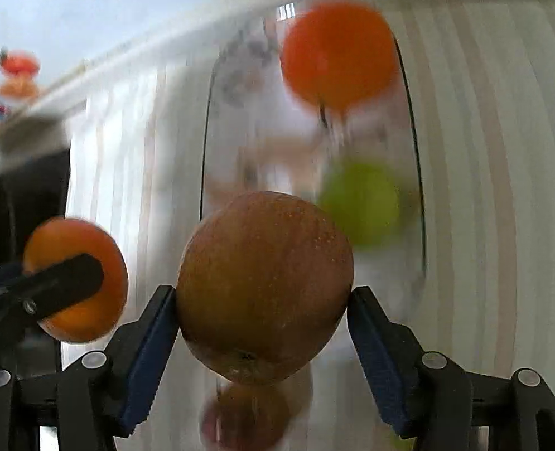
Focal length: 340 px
Need depth of the green fruit @ 363,204 from the camera.
=> 18.2 centimeters
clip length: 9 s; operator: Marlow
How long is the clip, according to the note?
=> 9 s
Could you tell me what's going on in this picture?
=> A dark gripper is holding a round, brownish-orange object that looks like a fruit, seen from above. Below it are a clear tray and more round, fruit-like things in orange, green and dark red, all somewhat blurry. They rest on a pale, striped surface.
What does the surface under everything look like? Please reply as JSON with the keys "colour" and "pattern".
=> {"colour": "pale grey-beige", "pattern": "striped"}
Next, the distance between the brownish-red apple @ 265,288 and the red-orange fruit @ 338,57.
=> 14.8 centimeters
If I'm looking through this camera, how far away is the brownish-red apple @ 265,288?
=> 9.7 centimeters
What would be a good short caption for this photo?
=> Gripper holding a round fruit-like object
